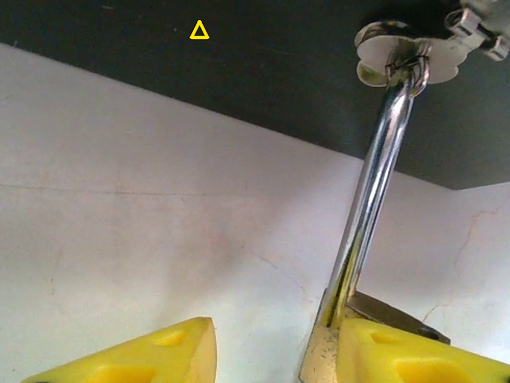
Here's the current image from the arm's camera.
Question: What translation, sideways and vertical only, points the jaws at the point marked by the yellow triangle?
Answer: Move 1.7 cm left and 6.4 cm up.

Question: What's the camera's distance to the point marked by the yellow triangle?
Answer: Close to 8.3 cm.

